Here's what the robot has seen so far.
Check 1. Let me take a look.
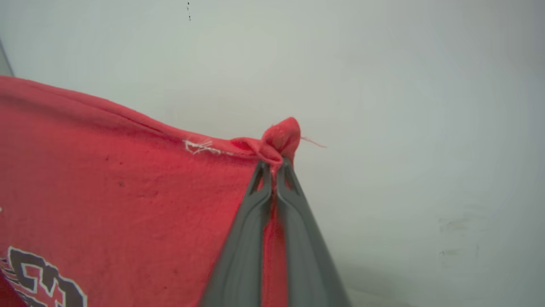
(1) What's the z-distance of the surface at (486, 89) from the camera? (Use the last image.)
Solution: 34 cm
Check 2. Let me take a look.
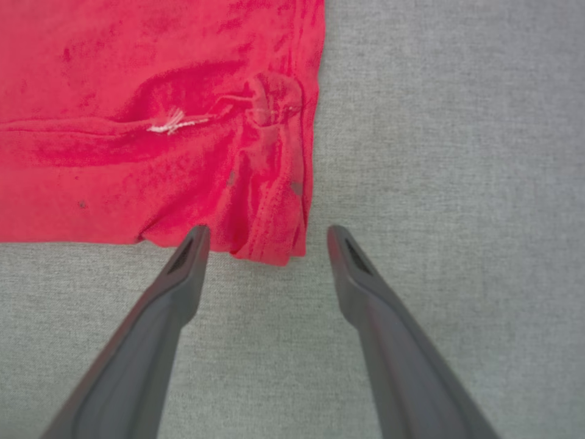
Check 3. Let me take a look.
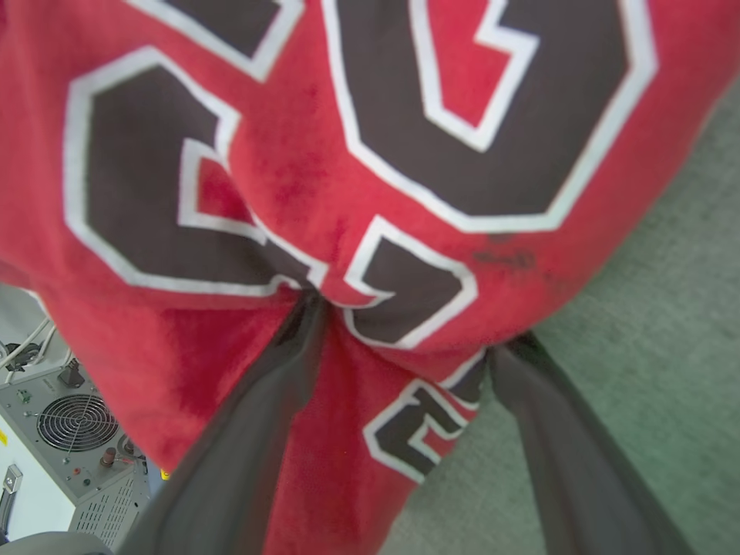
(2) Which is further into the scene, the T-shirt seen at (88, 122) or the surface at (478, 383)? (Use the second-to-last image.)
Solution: The surface at (478, 383)
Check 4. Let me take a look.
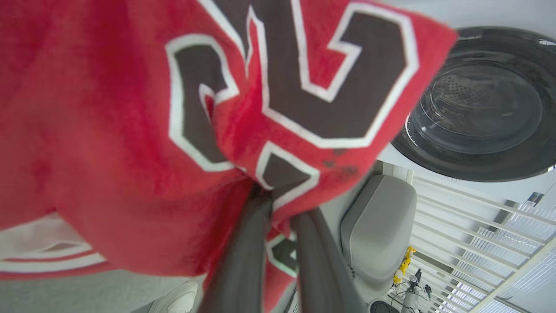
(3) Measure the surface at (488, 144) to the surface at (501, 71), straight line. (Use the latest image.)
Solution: 25 cm
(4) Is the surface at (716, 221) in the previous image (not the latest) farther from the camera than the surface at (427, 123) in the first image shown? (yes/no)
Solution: No
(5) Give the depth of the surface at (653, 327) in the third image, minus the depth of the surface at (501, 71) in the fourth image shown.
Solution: -44 cm
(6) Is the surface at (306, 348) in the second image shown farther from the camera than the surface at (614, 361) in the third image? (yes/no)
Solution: Yes
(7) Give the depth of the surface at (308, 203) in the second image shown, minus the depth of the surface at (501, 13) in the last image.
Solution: -30 cm
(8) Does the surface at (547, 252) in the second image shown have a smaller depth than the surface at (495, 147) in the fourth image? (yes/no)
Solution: Yes
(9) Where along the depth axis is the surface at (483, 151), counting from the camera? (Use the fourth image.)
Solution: 66 cm
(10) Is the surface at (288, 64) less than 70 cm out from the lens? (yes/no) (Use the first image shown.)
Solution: Yes
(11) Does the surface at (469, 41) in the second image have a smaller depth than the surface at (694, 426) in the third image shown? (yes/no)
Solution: No
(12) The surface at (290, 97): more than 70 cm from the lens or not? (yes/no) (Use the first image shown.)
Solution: No
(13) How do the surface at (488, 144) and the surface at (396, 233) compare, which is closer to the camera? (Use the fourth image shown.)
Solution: The surface at (488, 144)
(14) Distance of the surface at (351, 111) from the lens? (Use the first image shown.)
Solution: 42 cm
